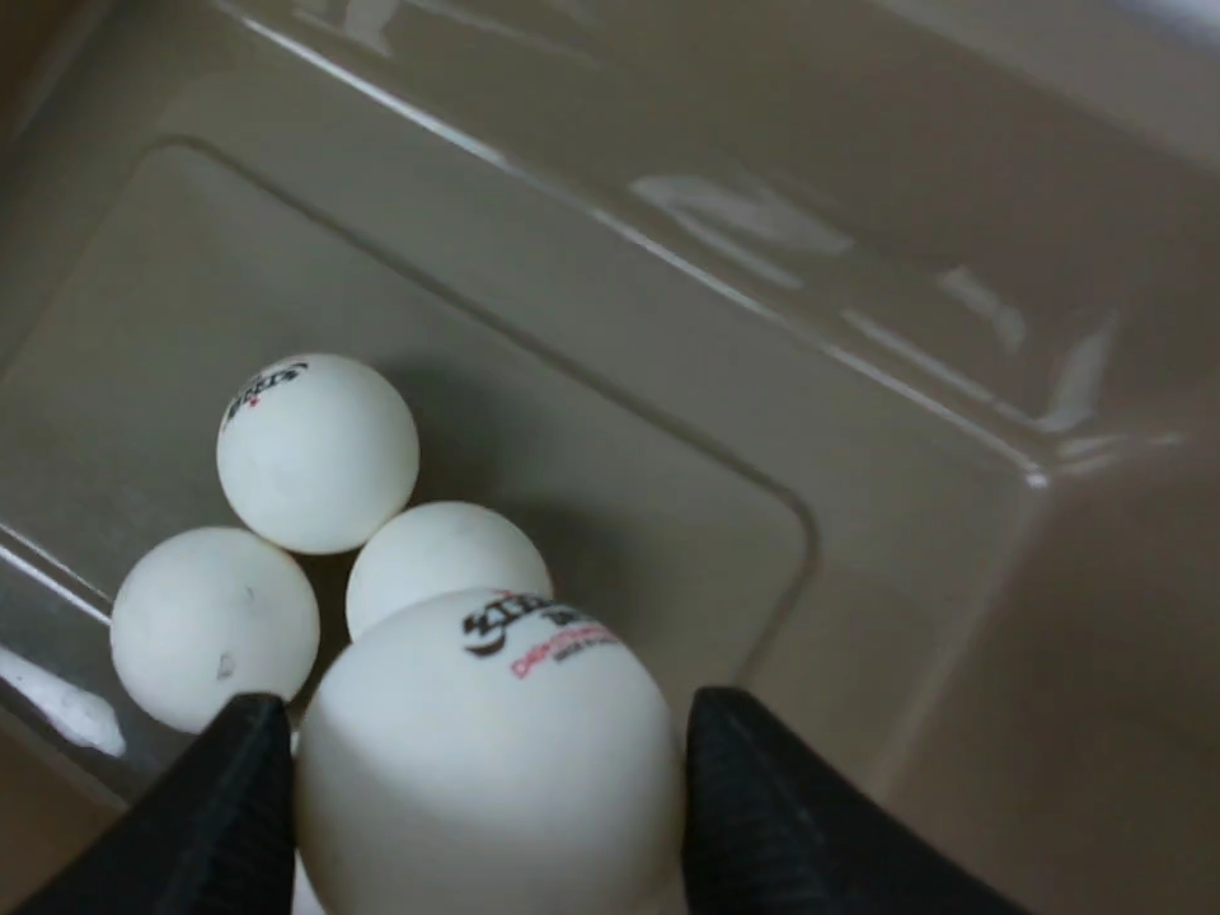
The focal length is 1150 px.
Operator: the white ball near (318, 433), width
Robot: 3.7 cm wide.
